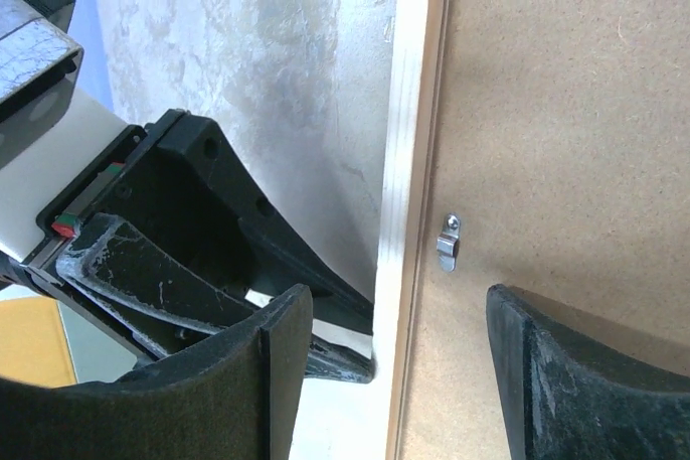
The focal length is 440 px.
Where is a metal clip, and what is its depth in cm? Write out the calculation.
Location: (450, 245)
Opposite edges: (446, 271), (449, 214)
Size in pixels = √((449 − 446)² + (271 − 214)²) = 57 px
Actual size ≈ 2.2 cm
Depth = focal length × actual size / size in pixels = 440 × 2.2 / 57 = 17.0 cm
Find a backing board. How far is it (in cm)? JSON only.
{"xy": [624, 151], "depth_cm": 12.0}
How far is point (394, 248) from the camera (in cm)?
17.1
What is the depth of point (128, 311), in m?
0.149
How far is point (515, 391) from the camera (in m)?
0.113
